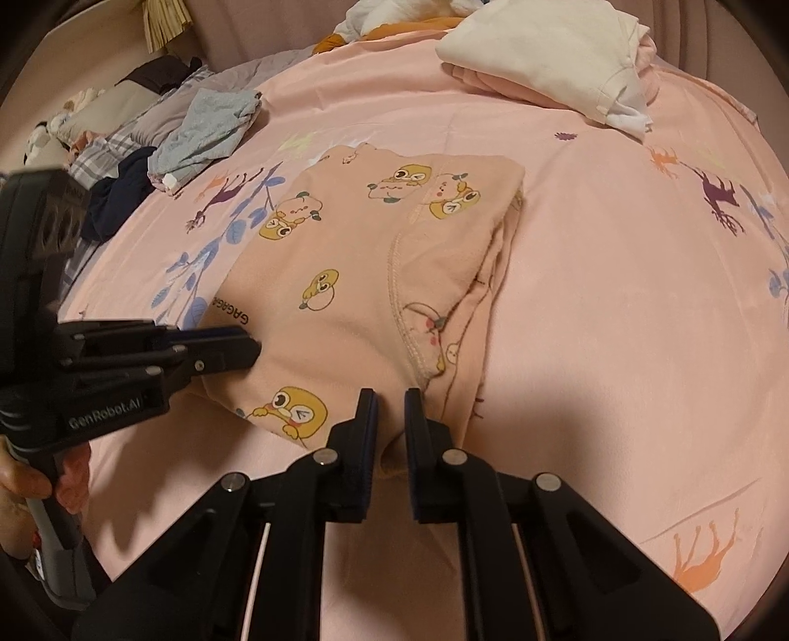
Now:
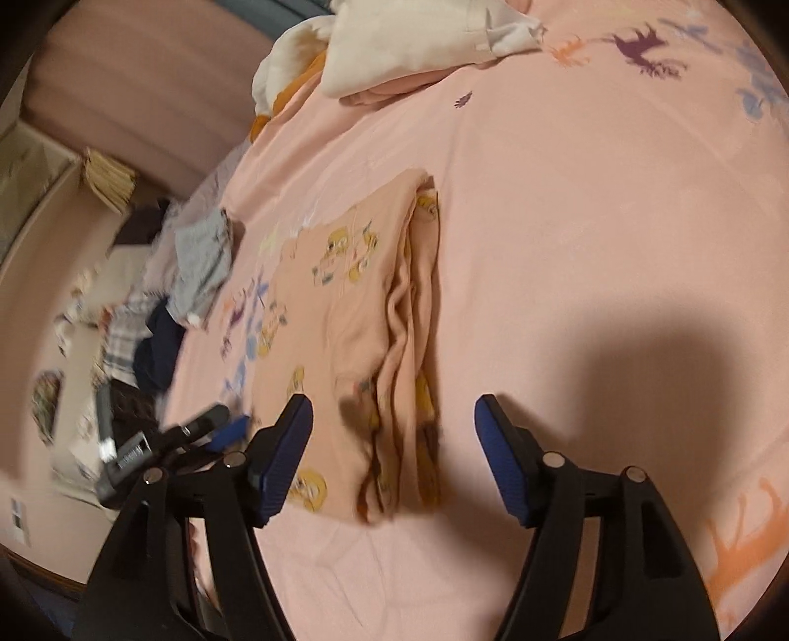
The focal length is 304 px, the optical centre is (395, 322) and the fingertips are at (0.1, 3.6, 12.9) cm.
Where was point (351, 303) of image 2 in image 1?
[433, 233]
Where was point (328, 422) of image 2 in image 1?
[365, 344]
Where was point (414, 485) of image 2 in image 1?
[459, 443]
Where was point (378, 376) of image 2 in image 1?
[450, 319]
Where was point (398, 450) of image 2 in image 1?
[448, 402]
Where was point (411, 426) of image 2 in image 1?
[473, 382]
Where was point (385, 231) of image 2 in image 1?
[496, 191]
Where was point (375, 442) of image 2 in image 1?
[428, 386]
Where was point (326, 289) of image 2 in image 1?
[389, 208]
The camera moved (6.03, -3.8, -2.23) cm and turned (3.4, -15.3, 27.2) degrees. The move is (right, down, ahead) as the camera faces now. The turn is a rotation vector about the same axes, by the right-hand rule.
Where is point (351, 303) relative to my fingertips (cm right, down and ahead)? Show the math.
Match in image 1: (433, 233)
Lens distortion: small
Corrected for the turn = (433, 233) rotated by (-3.4, 15.3, -27.2) degrees = (472, 221)
Parallax in x = 472 - 351 = 121 px
Pixels from centre = 472 - 395 = 77 px
Depth = (focal length * move right - pixels from centre * move ahead) / parallax = (304 * 6.03 - 77 * (-2.23)) / 121 = (1833.12 - (-171.71)) / 121 = 2004.83 / 121 = 16.6 cm
Right of the camera = (x - centre x) * depth / focal length = (351 - 395) * 16.6 / 304 = -2.4 cm
Down from the camera = (y - centre y) * depth / focal length = (303 - 322) * 16.6 / 304 = -1.0 cm
Offset = (right, down, depth) - fingertips = (-2.4, -1.0, 16.6) - (0.1, 3.6, 12.9) = (-2.5, -4.6, 3.7) cm
Between the fingers? no
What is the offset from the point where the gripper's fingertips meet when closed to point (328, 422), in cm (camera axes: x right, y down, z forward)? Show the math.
Match in image 1: (365, 344)
Lens distortion: small
Corrected for the turn = (365, 344) rotated by (-3.4, 15.3, -27.2) degrees = (462, 354)
Parallax in x = 462 - 328 = 134 px
Pixels from centre = 462 - 395 = 67 px
Depth = (focal length * move right - pixels from centre * move ahead) / parallax = (304 * 6.03 - 67 * (-2.23)) / 134 = (1833.12 - (-149.41)) / 134 = 1982.53 / 134 = 14.8 cm
Right of the camera: about -3.4 cm
Down from the camera: about 5.1 cm
Offset = (right, down, depth) - fingertips = (-3.4, 5.1, 14.8) - (0.1, 3.6, 12.9) = (-3.5, 1.5, 1.9) cm
Between the fingers? no
